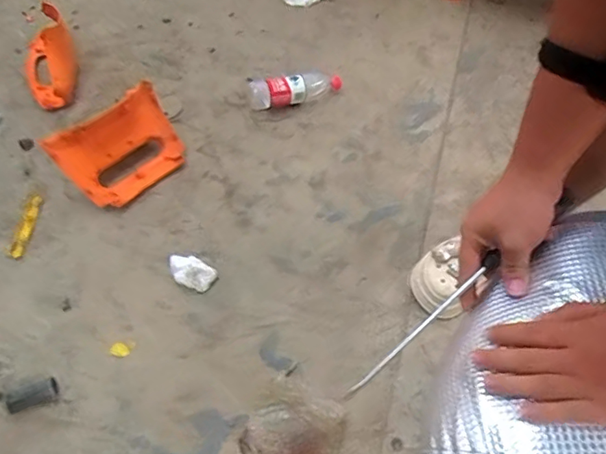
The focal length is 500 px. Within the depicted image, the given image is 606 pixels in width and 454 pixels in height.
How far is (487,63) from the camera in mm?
1273

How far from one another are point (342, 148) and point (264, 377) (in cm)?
52.8

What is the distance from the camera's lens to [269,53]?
4.192 feet

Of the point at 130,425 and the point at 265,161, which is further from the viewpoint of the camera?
the point at 265,161

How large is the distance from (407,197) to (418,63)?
1.423ft

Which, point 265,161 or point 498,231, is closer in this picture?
point 498,231

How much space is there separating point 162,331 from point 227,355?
12.3 cm

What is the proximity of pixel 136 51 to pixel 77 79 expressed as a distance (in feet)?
0.541

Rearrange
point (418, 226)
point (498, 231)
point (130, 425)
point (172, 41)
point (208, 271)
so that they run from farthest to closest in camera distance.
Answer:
point (172, 41) > point (418, 226) > point (208, 271) > point (130, 425) > point (498, 231)

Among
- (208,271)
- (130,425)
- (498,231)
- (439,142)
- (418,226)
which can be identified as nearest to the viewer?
(498,231)

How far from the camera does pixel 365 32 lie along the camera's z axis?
1330 millimetres

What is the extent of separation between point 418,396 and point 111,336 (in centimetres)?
52.2

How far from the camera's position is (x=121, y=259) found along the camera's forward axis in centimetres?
93.4

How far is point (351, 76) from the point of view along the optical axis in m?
1.214

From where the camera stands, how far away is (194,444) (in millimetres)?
759

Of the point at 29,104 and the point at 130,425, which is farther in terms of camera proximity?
the point at 29,104

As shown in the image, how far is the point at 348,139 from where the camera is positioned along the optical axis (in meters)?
1.110

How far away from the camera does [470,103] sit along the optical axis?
1.188 m

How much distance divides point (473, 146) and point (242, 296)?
2.028 ft

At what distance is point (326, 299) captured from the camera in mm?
895

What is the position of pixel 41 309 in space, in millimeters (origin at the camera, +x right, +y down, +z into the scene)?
(-462, 146, 875)

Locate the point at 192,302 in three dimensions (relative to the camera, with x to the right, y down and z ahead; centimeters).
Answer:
(-19.8, 13.5, 88.7)

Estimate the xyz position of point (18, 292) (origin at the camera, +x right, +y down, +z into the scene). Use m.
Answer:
(-0.511, 0.118, 0.891)
